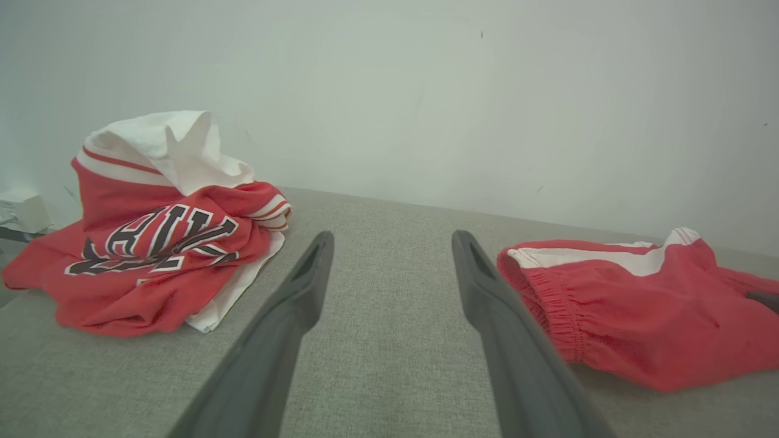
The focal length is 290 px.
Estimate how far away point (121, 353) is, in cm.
19.0
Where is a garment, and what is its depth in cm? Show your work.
Location: (147, 268)
Opposite edges: (85, 330), (218, 144)
Size in pixels = √((218 - 85)² + (330 - 144)²) = 229 px
Actual size ≈ 16.6 cm
Depth = focal length × actual size / size in pixels = 290 × 16.6 / 229 = 21.0 cm
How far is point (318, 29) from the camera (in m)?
0.479
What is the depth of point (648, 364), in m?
0.188
